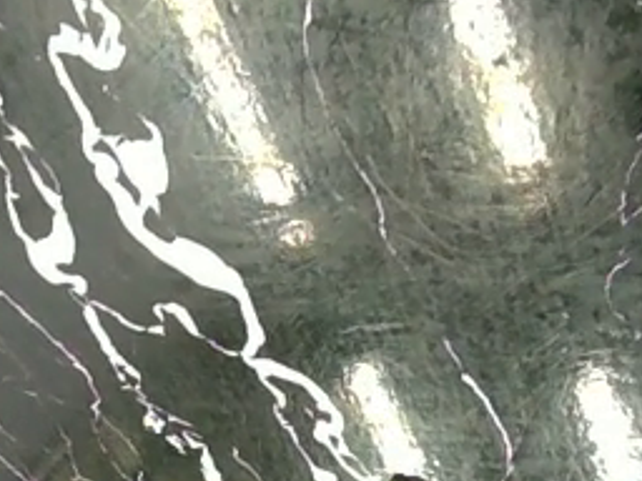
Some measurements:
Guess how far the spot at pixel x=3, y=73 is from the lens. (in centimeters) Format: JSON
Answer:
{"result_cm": 21.8}
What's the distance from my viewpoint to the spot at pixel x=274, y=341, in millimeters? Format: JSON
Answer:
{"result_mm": 234}
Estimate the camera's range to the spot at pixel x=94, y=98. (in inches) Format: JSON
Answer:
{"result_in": 8.3}
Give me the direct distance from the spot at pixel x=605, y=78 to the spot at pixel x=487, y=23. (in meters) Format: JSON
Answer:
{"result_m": 0.020}
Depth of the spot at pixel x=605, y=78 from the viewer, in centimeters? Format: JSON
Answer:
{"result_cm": 16.4}
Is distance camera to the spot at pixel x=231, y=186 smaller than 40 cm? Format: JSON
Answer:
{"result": true}
